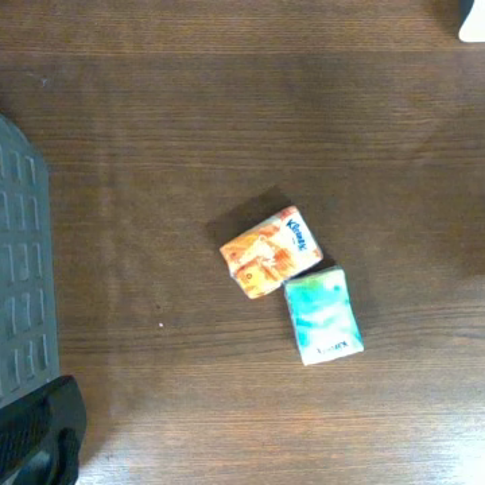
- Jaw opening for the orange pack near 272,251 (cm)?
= 5
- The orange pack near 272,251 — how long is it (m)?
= 0.07
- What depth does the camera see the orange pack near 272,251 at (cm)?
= 37
